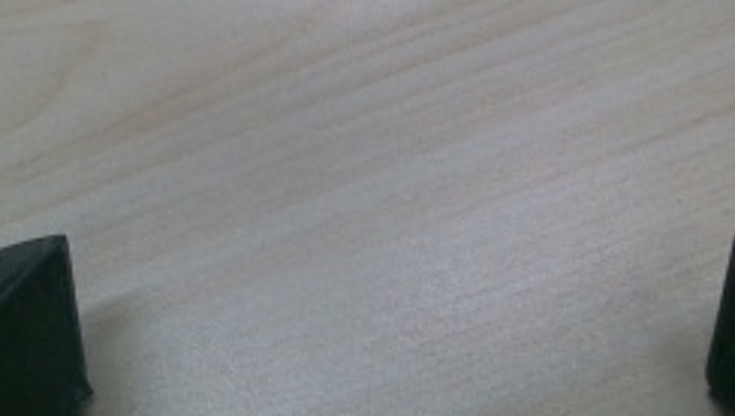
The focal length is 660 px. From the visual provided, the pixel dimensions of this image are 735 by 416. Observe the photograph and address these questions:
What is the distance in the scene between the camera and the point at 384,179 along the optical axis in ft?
0.437

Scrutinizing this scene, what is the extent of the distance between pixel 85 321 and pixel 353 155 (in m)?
0.061

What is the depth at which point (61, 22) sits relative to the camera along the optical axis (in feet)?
0.480

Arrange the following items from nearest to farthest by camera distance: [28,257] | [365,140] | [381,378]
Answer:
[28,257]
[381,378]
[365,140]

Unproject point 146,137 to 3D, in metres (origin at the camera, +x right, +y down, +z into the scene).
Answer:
(-0.046, -0.015, 0.134)

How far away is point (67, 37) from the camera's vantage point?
0.474 ft

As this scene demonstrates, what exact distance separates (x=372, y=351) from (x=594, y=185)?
5.8 cm

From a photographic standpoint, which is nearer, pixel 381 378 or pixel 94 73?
pixel 381 378

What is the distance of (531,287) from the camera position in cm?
12.5

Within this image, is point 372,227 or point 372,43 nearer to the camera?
point 372,227

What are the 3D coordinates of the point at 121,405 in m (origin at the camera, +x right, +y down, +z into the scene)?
(-0.042, 0.034, 0.110)

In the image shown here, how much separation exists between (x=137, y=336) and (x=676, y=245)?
104 mm

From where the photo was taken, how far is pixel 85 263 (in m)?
0.121

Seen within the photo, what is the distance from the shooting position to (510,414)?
11.4 centimetres

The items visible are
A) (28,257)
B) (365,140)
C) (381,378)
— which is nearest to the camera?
(28,257)

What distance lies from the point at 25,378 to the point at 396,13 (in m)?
0.112

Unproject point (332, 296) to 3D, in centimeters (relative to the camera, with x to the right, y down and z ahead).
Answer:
(-0.7, 1.7, 12.1)

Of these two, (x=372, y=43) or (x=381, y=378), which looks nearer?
(x=381, y=378)

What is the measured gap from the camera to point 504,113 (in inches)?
5.60

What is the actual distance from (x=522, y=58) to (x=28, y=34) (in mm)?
112

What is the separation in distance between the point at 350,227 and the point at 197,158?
3.5 centimetres

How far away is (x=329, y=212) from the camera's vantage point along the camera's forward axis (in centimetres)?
12.9

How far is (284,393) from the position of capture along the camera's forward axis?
113 millimetres
